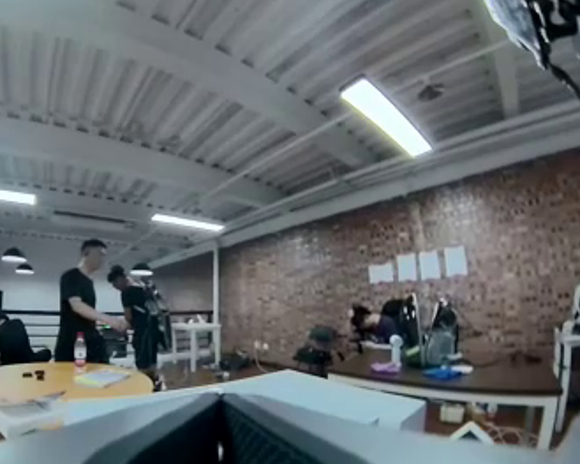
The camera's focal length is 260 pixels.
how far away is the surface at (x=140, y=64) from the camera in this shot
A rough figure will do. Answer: Roughly 170 centimetres
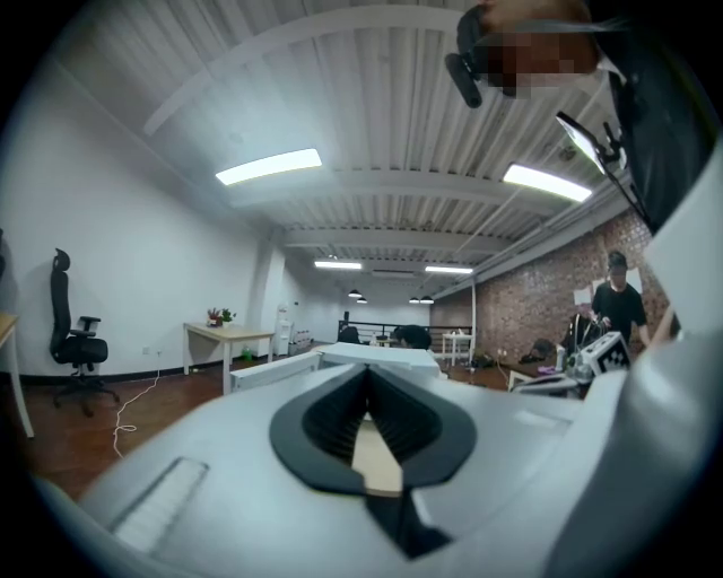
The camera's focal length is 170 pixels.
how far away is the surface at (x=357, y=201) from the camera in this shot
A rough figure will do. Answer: Roughly 263 centimetres
